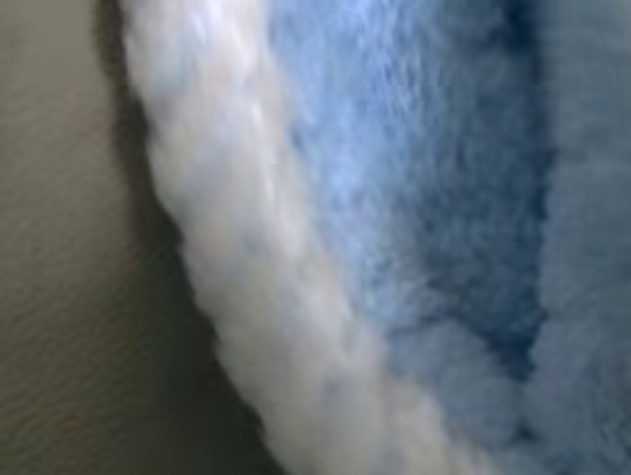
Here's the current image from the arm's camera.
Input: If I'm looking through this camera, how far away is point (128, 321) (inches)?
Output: About 2.9 in
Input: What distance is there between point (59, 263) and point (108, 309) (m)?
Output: About 0.005 m
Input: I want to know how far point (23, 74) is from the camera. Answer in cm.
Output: About 6.6 cm
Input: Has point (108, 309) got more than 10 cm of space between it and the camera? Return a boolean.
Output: False
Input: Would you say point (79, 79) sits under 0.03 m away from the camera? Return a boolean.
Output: False
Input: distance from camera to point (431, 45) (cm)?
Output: About 7.5 cm
